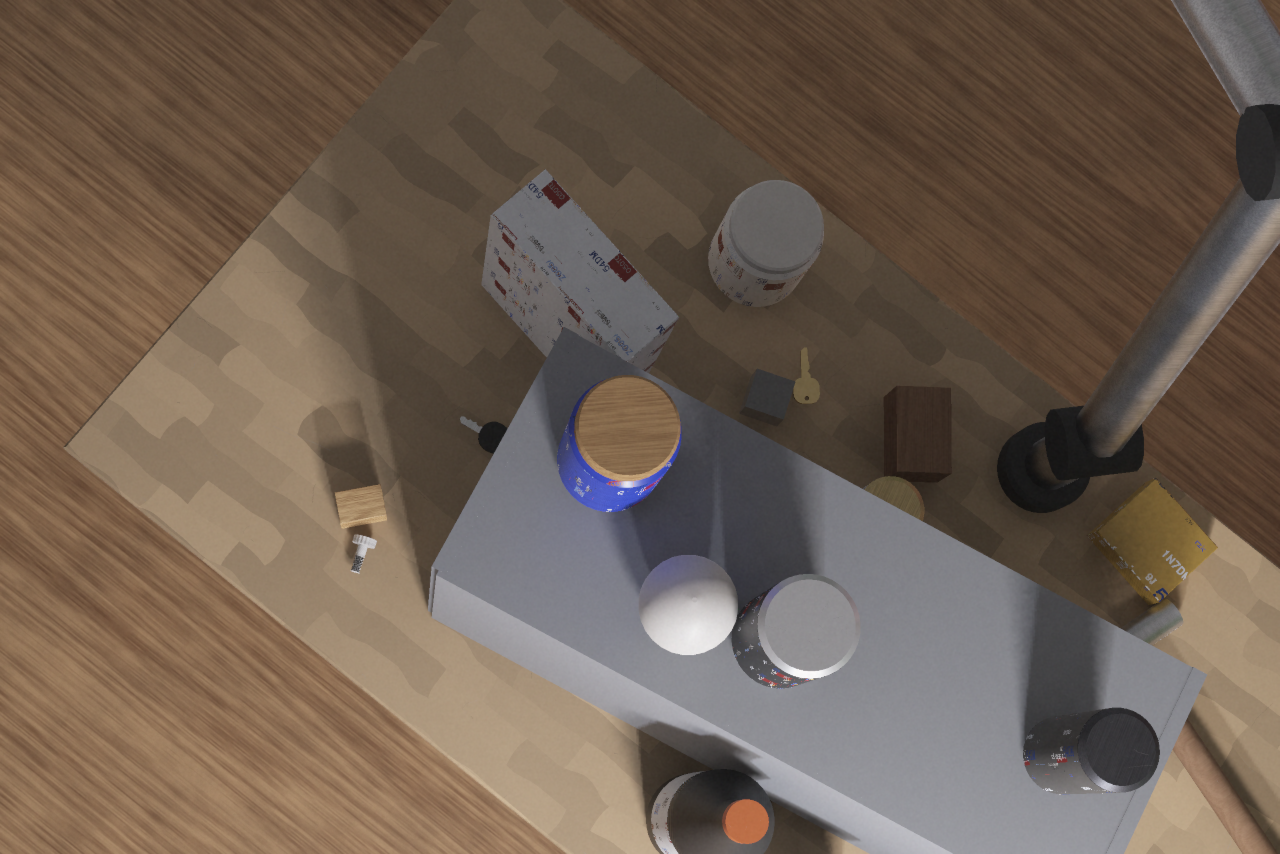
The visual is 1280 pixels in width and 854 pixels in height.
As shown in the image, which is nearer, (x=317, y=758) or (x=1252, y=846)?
(x=1252, y=846)

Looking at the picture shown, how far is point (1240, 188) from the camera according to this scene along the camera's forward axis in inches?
52.68

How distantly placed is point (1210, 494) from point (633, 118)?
0.977m

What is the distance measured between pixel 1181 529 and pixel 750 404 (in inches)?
15.02

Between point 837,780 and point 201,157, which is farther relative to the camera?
point 201,157

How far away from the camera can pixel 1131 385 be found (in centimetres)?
158.3

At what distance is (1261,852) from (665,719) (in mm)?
552

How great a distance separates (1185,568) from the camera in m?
1.849

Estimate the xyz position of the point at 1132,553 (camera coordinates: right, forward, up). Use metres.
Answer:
(0.415, 1.846, -0.107)

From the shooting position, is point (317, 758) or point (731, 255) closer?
point (731, 255)

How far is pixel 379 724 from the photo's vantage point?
7.826 ft

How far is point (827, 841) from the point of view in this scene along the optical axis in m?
1.808

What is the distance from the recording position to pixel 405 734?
2.386 m

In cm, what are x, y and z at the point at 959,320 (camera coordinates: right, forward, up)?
(27.6, 189.7, 9.2)

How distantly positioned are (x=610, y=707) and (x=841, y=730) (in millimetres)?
305

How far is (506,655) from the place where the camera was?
1.785m

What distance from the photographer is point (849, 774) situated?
1.489m

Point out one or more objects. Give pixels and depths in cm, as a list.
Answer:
- can [796,631]: 137.8 cm
